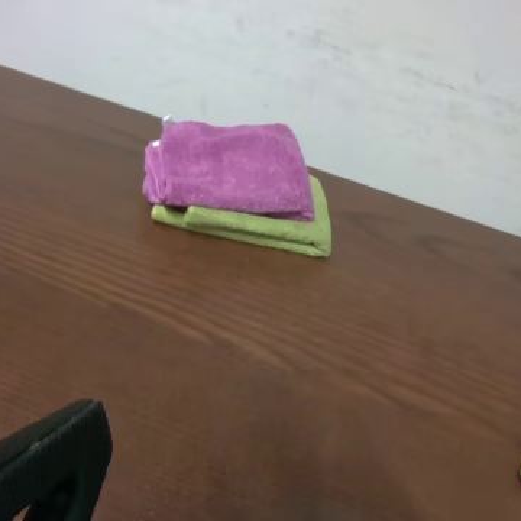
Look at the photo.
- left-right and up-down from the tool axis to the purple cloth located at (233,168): left by 0.083 meters, then down by 0.044 meters
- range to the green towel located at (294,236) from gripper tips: 0.351 meters
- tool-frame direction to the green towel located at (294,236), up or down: down
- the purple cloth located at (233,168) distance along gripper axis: 0.367 meters
